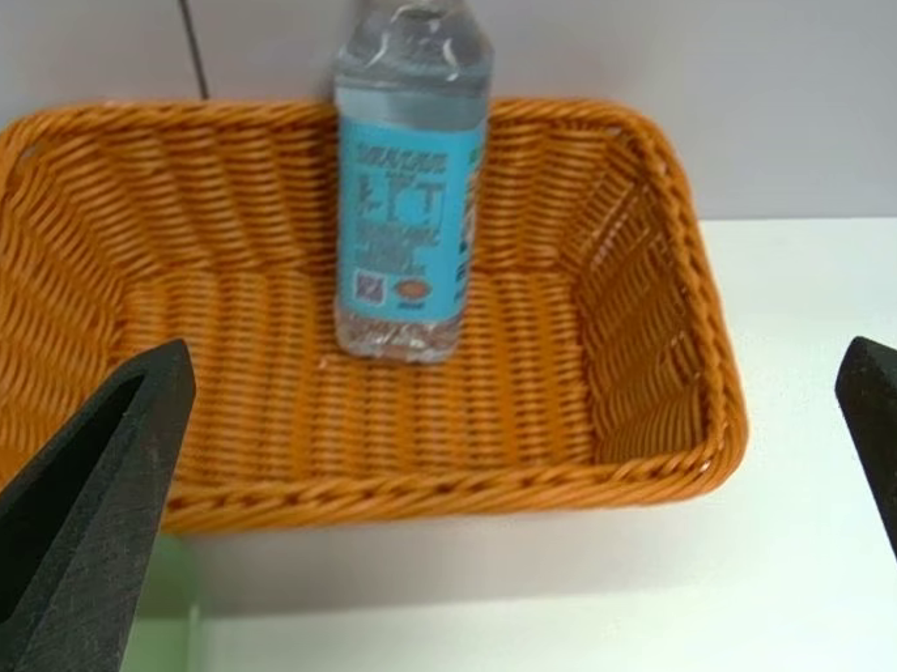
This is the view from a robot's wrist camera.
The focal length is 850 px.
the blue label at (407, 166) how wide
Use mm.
53 mm.
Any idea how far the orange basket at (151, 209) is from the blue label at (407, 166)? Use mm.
147 mm.
